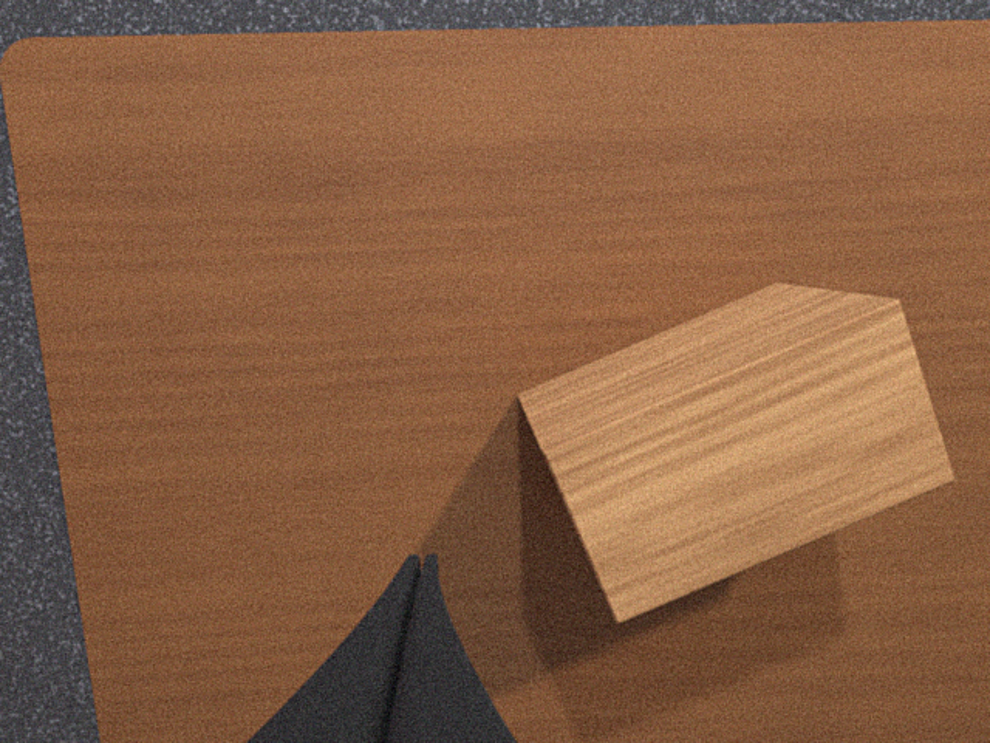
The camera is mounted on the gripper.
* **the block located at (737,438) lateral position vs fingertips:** 8.8 centimeters right
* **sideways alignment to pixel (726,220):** 11.0 centimeters right
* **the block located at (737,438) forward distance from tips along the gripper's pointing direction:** 8.4 centimeters
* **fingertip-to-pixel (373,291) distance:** 17.0 centimeters
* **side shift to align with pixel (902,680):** 20.3 centimeters right
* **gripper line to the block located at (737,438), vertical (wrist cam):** 0.4 centimeters up
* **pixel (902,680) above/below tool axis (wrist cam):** 13.4 centimeters down
